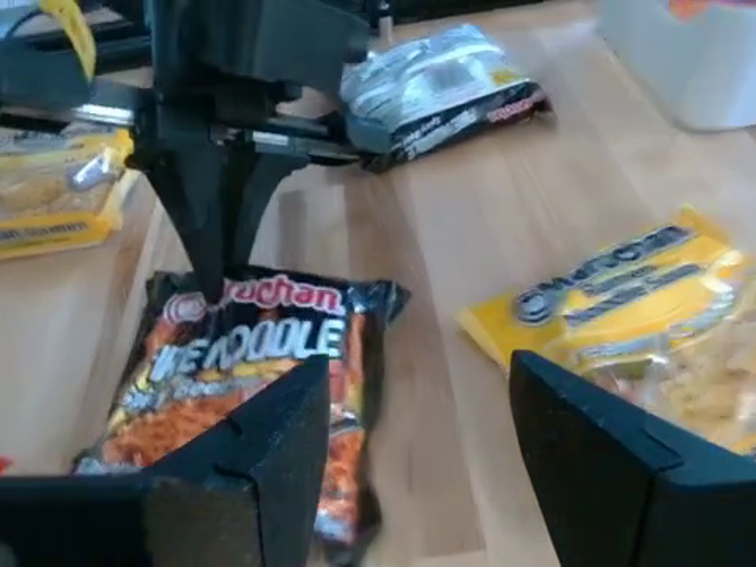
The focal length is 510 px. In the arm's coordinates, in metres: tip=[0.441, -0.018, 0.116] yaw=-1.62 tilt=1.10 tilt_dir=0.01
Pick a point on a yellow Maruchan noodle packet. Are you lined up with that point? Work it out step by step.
Yellow Maruchan noodle packet: pixel (32, 202)
Going straight down, the gripper lands at: (442, 542)
Error right in the image ≈ -0.239 m
Error up in the image ≈ 0.192 m
Image right, in the arm's axes = (cos(yaw), sin(yaw)) = (cos(-1.62), sin(-1.62)) = (-0.049, -0.999)
Image up, in the arm's axes = (-sin(yaw), cos(yaw)) = (0.999, -0.049)
Move = error right × image right + error up × image up = -0.239 × (-0.049, -0.999) + 0.192 × (0.999, -0.049) = (0.204, 0.229) m
Target = tip + move = (0.441, -0.018) + (0.204, 0.229) = (0.645, 0.211) m
Length of the move = √(0.204² + 0.229²) = 0.307 m
Lined up (within 0.02 m)? 0.307 ≥ 0.02, so no
